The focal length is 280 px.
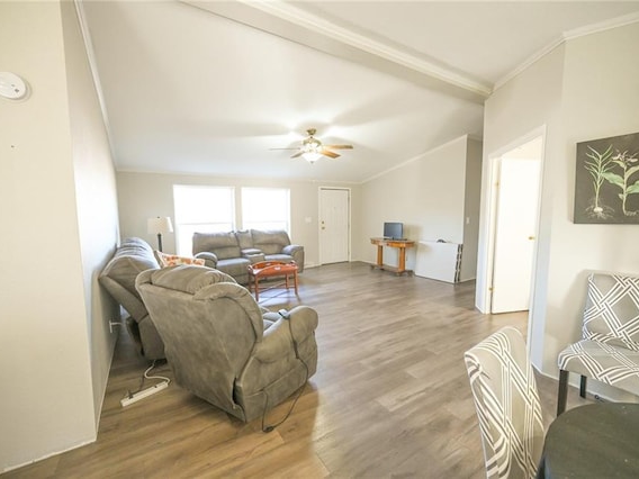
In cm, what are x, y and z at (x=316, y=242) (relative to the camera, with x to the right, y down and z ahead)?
(-8, 7, 687)

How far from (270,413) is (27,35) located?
2.42 meters

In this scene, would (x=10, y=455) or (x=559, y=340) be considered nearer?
(x=10, y=455)

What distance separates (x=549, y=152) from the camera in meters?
2.30

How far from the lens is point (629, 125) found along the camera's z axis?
1.88 meters

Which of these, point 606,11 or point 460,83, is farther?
point 460,83

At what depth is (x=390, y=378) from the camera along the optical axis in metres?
2.20

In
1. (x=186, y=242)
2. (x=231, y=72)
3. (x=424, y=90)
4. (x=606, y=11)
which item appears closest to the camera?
(x=606, y=11)

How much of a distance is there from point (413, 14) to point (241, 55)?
144cm

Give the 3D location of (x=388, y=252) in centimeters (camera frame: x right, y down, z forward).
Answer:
(159, 30, 642)

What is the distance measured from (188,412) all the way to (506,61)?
400cm

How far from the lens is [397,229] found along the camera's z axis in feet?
19.3

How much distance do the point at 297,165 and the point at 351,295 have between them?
2831mm

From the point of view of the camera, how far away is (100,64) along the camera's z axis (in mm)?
2406

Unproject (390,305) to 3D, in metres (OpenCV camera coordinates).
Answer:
(1.00, 0.93, 3.91)

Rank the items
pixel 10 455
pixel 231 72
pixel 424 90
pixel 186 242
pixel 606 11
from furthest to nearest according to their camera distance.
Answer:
pixel 186 242, pixel 424 90, pixel 231 72, pixel 606 11, pixel 10 455

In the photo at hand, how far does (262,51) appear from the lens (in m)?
2.41

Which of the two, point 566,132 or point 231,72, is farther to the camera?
point 231,72

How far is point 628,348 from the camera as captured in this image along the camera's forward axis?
5.78ft

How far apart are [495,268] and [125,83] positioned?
15.1ft

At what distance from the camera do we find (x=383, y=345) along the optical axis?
8.96 feet

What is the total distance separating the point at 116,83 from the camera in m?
2.68

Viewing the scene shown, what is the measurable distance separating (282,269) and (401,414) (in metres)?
2.79
